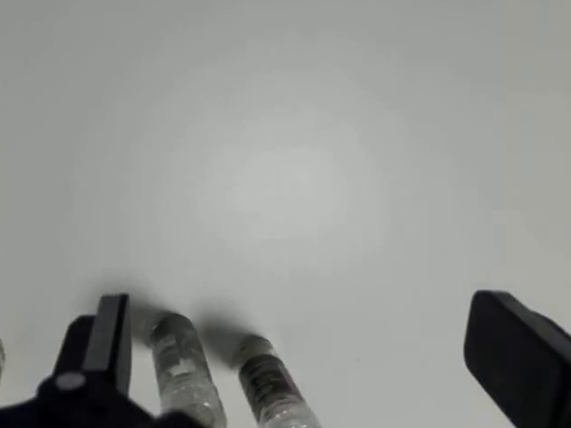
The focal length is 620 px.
From the look of it, the surface at [485, 132] is 57.0 cm from the camera.
The surface at [385, 400] appears at a camera distance of 63.5 cm.
The distance between the lens and the small bottles at [276, 396] is 48.0 cm.
Taking the surface at [43, 83] as the reference, the surface at [361, 363] is farther away by 16.6 cm.
From the look of it, the surface at [472, 234] is 60.1 cm from the camera.
As the crow flies, the small bottles at [276, 396] to the surface at [169, 228] is 16.1 cm.
In the real scene, the surface at [239, 262] and the surface at [361, 363] are separated by 16.8 cm, point to point.
In camera coordinates, the surface at [169, 228] has a depth of 51.1 cm.
